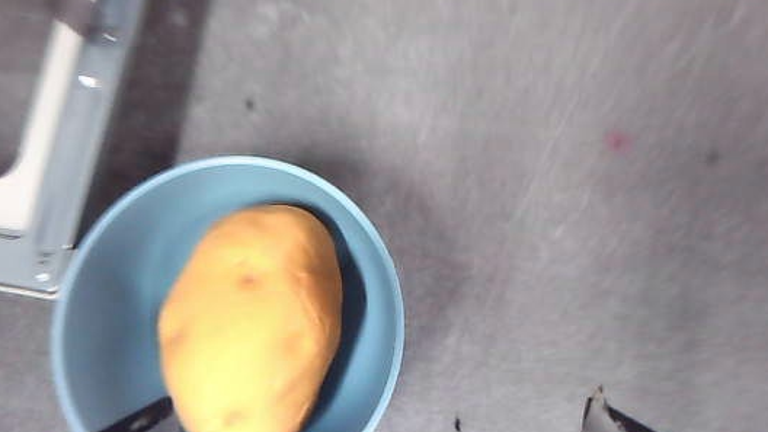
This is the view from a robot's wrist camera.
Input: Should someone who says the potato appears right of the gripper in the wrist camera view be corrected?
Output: yes
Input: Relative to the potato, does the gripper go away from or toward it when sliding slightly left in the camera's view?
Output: toward
